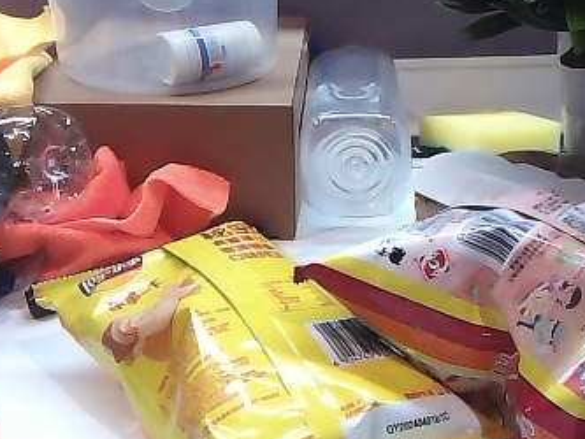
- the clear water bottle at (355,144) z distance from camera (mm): 510
